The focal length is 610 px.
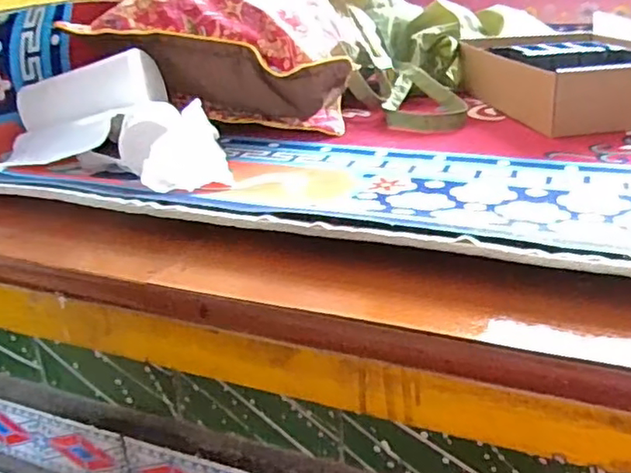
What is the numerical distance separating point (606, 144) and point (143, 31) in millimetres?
593

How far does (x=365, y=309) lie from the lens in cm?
41.5

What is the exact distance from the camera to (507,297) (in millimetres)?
402

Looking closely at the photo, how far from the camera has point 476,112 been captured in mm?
915

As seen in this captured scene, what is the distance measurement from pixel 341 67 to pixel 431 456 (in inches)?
18.79

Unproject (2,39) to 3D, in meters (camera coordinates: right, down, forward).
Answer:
(-0.395, -0.250, 0.797)

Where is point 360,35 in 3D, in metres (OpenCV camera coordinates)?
(0.072, -0.324, 0.971)

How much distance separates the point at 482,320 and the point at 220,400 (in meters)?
0.231

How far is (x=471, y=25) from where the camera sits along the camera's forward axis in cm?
124.7

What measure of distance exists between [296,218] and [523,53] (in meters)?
0.679

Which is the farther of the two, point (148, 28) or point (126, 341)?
point (148, 28)

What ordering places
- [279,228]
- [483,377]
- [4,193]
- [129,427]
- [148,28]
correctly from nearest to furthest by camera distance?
[483,377] < [279,228] < [129,427] < [4,193] < [148,28]

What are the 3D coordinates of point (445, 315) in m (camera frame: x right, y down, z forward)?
(0.086, 0.052, 0.404)

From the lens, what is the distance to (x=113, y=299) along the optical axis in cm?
49.1

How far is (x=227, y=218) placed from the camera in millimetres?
505

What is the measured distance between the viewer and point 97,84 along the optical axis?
0.764 meters

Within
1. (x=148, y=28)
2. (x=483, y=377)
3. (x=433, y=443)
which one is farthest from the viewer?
(x=148, y=28)

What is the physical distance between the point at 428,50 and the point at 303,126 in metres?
0.324

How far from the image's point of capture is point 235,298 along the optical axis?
1.433 ft

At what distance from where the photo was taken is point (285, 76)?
772 millimetres

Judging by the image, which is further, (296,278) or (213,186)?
(213,186)

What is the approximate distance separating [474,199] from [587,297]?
20.2 cm

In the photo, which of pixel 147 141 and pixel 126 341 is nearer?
pixel 126 341
